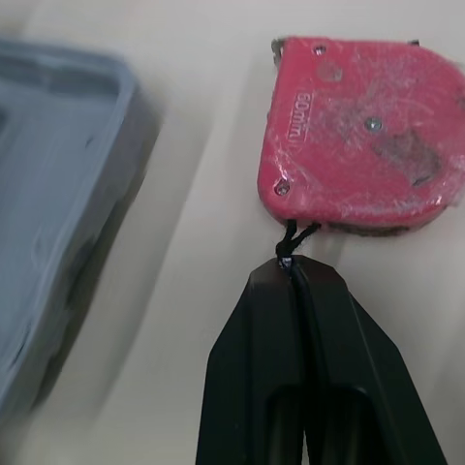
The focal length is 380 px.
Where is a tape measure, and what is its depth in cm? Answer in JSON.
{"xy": [369, 137], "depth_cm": 9.9}
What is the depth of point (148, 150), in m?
0.128
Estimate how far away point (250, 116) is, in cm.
12.6
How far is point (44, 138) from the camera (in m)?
0.133
